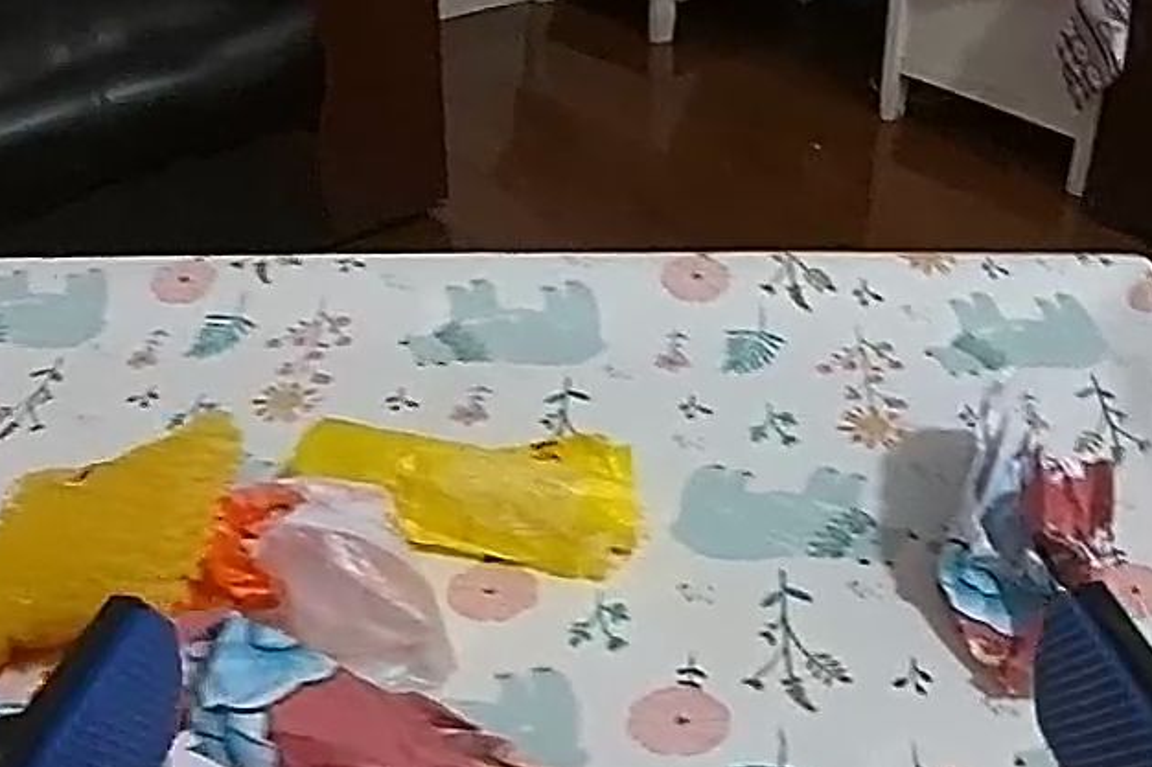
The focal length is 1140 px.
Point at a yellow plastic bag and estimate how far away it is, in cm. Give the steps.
Position in the image: (534, 504)
Opposite edges: (287, 473), (639, 511)
Size in pixels = √((639 - 287)² + (511 - 473)²) = 354 px
Actual size ≈ 9.2 cm
Distance = focal length × actual size / size in pixels = 1140 × 9.2 / 354 = 29.6 cm
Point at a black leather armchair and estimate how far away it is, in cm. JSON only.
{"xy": [65, 22], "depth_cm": 117.8}
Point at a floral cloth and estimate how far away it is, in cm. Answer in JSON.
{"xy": [760, 696], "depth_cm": 25.5}
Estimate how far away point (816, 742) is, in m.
0.24
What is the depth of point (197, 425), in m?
0.25
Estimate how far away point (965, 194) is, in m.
1.59
